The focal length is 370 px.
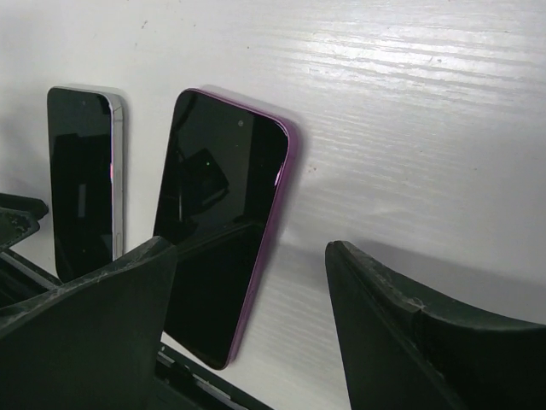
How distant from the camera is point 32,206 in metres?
0.27

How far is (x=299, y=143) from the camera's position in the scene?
168 millimetres

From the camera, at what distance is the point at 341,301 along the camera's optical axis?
0.12 m

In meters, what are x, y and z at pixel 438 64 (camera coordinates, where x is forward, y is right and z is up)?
(0.137, 0.061, 0.051)

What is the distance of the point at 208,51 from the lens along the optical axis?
0.601 ft

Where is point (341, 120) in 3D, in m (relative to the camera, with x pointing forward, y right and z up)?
(0.157, 0.029, 0.036)

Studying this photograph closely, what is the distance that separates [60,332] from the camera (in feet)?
0.20

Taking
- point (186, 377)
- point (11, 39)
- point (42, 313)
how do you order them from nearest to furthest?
point (42, 313), point (186, 377), point (11, 39)

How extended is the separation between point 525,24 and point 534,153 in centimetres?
4.2

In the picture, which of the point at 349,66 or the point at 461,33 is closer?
the point at 461,33

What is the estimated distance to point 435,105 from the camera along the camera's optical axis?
0.14m

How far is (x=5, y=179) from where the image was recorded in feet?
1.00

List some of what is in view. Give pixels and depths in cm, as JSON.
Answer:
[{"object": "purple-edged phone", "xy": [221, 222], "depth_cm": 18.9}, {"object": "silver-edged phone", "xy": [84, 179], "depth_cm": 23.8}]

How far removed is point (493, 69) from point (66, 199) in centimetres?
25.8

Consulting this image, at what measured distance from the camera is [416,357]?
70 mm

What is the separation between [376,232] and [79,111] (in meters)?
0.20

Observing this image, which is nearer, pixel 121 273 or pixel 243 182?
pixel 121 273

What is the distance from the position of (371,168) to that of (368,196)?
12 mm
